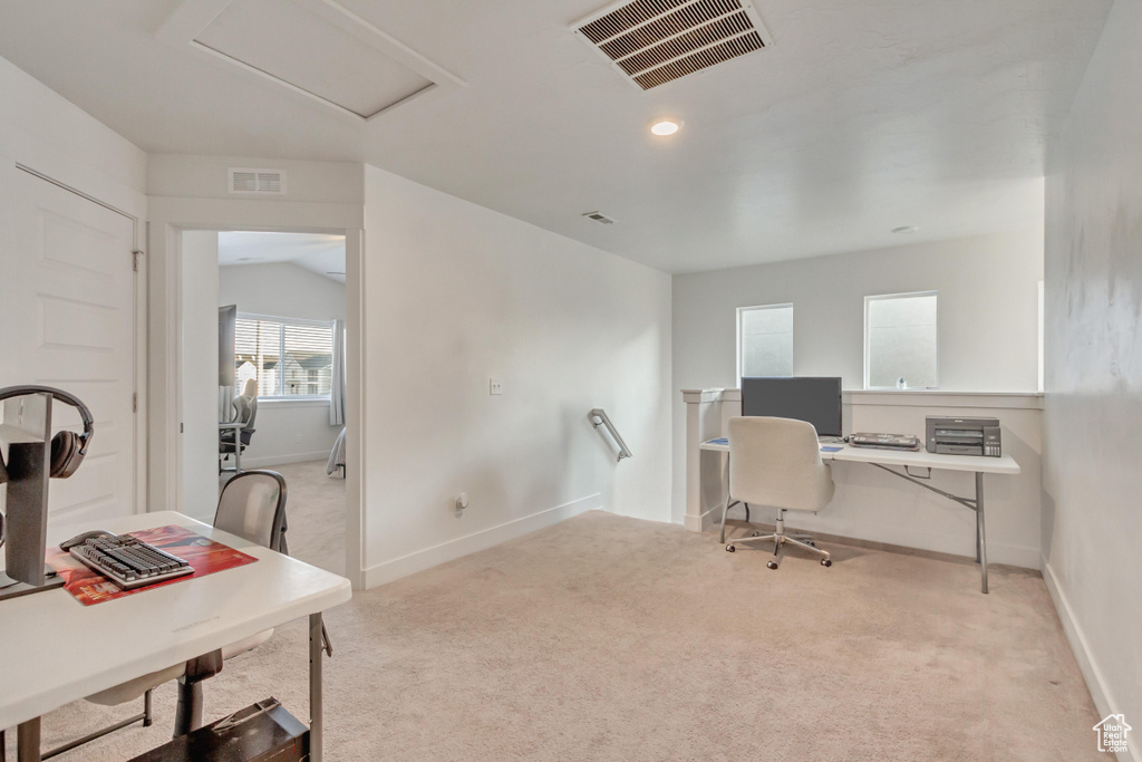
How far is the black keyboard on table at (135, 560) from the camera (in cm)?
130.6
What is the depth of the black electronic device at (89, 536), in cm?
150.4
